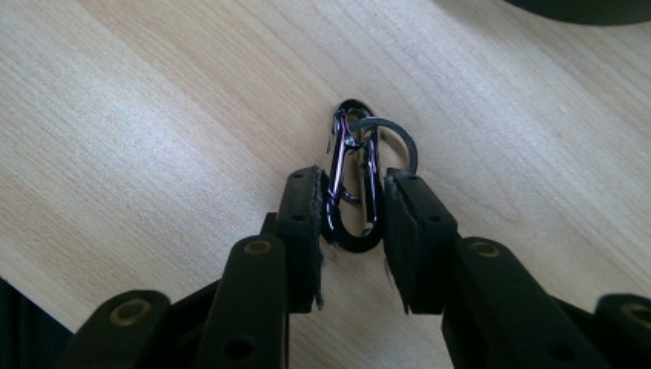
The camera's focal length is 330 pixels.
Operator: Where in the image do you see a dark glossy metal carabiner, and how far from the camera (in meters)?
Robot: (353,188), 0.099 m
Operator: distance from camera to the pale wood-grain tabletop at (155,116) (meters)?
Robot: 0.113
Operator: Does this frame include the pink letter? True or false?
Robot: False.
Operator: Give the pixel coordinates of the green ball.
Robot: Can't see any green ball.
